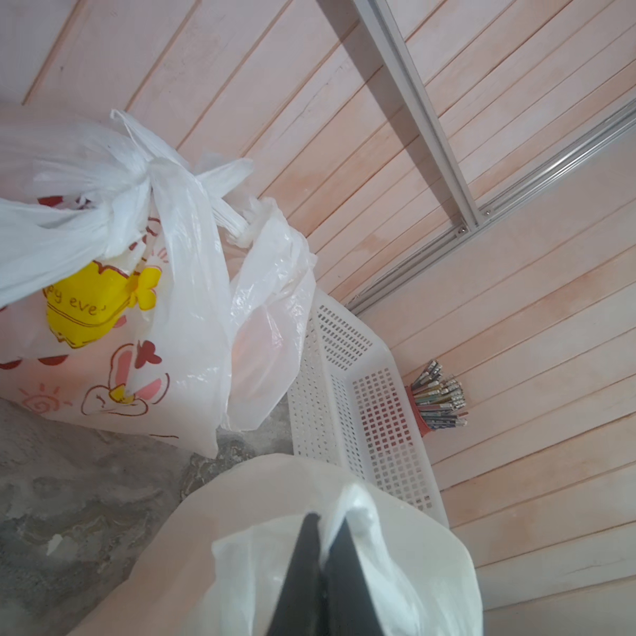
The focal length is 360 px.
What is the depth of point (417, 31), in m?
0.460
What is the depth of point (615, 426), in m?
0.607
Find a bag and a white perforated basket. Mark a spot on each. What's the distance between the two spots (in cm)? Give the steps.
Bag: at (110, 352), depth ≈ 23.9 cm
White perforated basket: at (350, 409), depth ≈ 67.5 cm
Difference across the image ≈ 22.9 cm
Depth difference = 67.5 - 23.9 = 43.6 cm
Total distance = √(difference across the image² + depth difference²) = √(22.9² + 43.6²) = 49.2 cm
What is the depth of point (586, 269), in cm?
67.3
